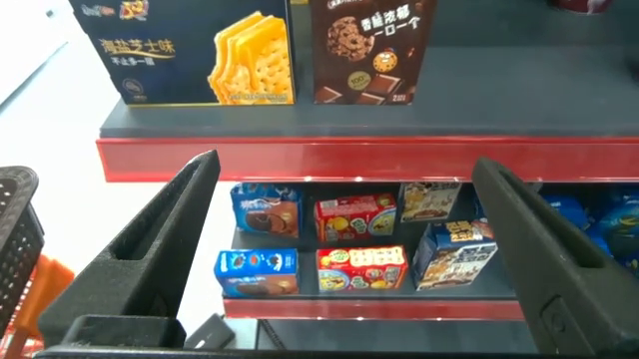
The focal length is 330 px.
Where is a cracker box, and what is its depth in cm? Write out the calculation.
Location: (353, 268)
Edge pixels: (319, 270), (407, 266)
Apparent span = sqrt((407 - 319)**2 + (270 - 266)**2) = 88 px
Physical span ~ 15.1 cm
Depth = focal length * physical span / apparent span = 330 * 15.1 / 88 = 56.6 cm
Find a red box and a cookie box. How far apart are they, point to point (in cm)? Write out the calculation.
Red box: pixel (355, 217), depth ~ 63.0 cm
Cookie box: pixel (256, 272), depth ~ 55.0 cm
Offset in the image plane ~ 19.7 cm
Depth offset = 63.0 - 55.0 = 8.0 cm
Straight-line distance = sqrt(offset in the image plane**2 + depth offset**2) = sqrt(19.7**2 + 8.0**2) = 21.3 cm
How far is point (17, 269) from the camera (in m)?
0.338
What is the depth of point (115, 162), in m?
0.302
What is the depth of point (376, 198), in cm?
62.9
